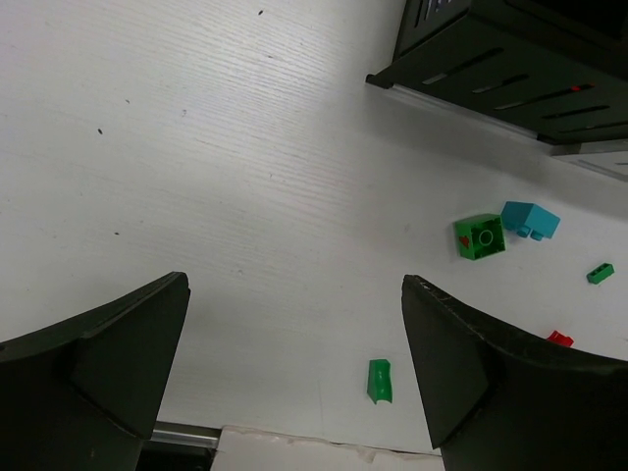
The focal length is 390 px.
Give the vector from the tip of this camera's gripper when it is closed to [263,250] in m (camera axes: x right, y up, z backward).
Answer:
(-0.029, 0.008, -0.153)

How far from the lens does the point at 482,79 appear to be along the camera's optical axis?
0.792ft

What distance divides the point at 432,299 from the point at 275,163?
0.671 feet

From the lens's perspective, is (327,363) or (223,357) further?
(327,363)

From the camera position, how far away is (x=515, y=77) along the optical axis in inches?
8.97

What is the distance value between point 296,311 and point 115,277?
0.141 metres

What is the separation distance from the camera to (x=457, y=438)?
0.094 meters

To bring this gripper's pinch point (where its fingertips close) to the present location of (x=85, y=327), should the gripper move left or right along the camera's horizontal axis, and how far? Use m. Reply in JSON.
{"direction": "left", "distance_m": 0.047}

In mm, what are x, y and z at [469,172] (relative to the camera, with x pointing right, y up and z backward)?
(141, 58, -331)

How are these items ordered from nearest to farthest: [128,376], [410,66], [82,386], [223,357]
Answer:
[82,386] < [128,376] < [410,66] < [223,357]

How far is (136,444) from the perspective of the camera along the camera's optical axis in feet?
0.352

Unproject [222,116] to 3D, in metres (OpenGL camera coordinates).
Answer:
(-0.062, 0.090, -0.281)

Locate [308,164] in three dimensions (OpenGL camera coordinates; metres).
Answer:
(0.001, 0.058, -0.300)

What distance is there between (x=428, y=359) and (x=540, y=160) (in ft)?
1.006

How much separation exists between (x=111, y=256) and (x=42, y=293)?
54 millimetres

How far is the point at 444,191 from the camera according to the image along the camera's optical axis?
0.329 meters

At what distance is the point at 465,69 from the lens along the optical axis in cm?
23.2

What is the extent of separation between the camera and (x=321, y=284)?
318 millimetres

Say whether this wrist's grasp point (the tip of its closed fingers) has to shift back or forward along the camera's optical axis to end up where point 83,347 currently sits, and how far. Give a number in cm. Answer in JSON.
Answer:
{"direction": "back", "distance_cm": 6.7}

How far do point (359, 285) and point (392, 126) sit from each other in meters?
0.133

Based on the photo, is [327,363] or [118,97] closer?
[118,97]

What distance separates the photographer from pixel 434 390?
11.2 cm

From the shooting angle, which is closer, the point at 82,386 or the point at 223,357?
the point at 82,386

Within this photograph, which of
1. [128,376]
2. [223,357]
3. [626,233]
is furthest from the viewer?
[626,233]

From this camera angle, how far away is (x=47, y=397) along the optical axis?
71 millimetres

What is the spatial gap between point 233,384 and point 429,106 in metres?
0.278

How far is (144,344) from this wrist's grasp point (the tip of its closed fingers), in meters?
0.058
